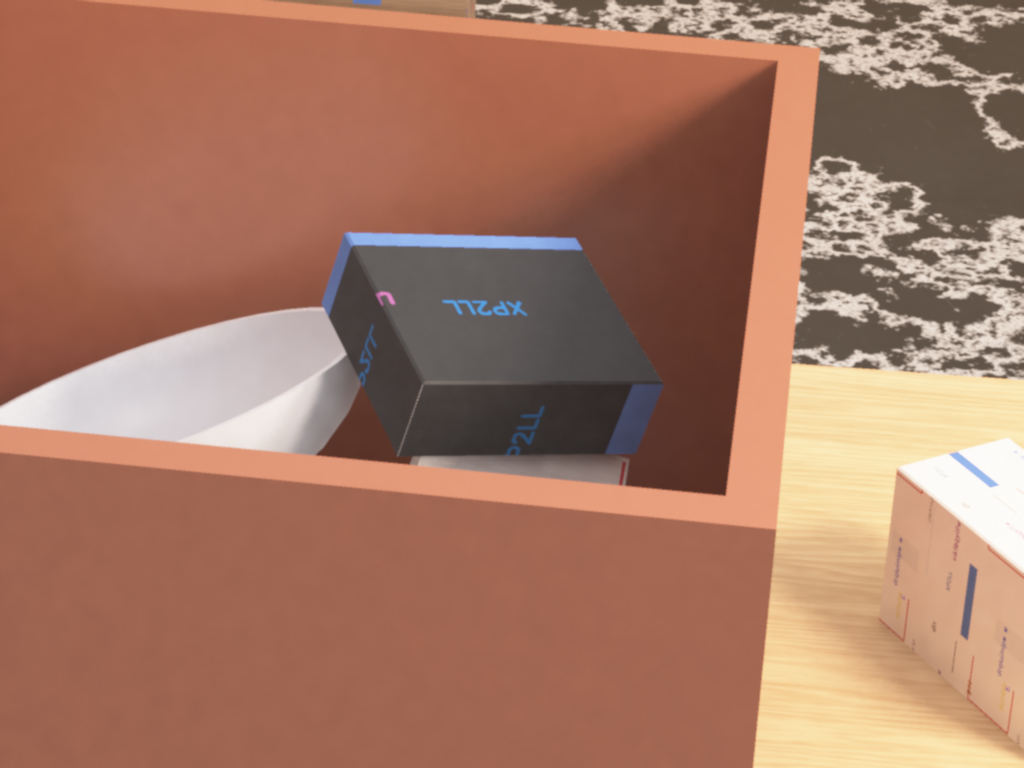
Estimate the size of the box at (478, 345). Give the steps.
True size ≈ 9.2 cm
Opposite edges: (342, 345), (639, 345)
Apparent size = 639 - 342 = 297 px
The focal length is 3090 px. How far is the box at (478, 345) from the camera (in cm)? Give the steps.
Distance from the camera = focal length * true size / apparent size = 3090 * 9.2 / 297 = 95.7 cm
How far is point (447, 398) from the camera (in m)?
0.92
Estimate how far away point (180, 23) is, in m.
1.03
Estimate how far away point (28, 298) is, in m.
1.09
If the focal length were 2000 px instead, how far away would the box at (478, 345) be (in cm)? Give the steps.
Distance from the camera = focal length * true size / apparent size = 2000 * 9.2 / 297 = 62.0 cm
